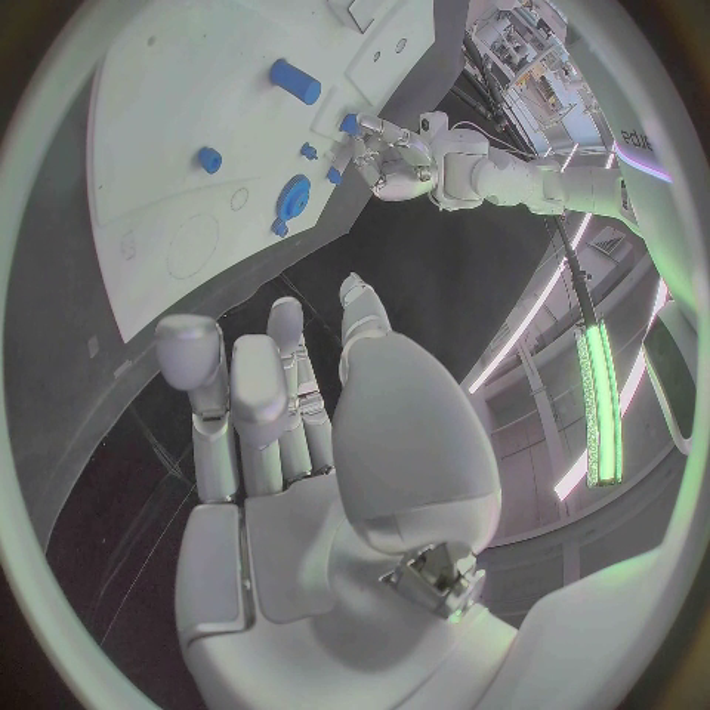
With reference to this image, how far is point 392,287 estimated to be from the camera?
40.44 inches

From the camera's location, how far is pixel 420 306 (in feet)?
3.482

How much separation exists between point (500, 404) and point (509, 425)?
0.251 m

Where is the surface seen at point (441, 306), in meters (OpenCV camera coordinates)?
(0.530, -0.219, 1.054)

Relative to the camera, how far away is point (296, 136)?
16.5 centimetres

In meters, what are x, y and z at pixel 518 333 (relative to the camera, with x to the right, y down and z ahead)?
(1.876, -0.188, 1.725)

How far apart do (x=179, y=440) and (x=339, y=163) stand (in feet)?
2.554

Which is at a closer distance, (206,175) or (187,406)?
(206,175)

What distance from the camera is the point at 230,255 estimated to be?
0.703 ft

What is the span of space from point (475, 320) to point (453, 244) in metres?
0.398

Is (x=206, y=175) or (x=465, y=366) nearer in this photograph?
(x=206, y=175)

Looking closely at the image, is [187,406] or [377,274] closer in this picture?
[187,406]

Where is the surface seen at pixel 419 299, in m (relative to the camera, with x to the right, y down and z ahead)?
(0.391, -0.245, 1.045)

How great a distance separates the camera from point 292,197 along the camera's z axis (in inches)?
9.04

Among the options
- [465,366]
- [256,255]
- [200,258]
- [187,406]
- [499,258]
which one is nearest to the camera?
[200,258]

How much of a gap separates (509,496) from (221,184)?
2.909 metres

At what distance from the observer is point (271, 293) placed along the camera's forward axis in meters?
0.785

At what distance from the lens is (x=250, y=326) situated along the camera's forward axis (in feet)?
2.305

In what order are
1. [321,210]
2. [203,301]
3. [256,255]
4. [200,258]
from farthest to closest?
1. [321,210]
2. [256,255]
3. [203,301]
4. [200,258]

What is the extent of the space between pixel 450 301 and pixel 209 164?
1.174 metres

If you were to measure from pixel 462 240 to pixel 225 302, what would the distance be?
1107 millimetres

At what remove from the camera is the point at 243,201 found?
0.567 ft

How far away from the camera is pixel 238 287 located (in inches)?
11.66
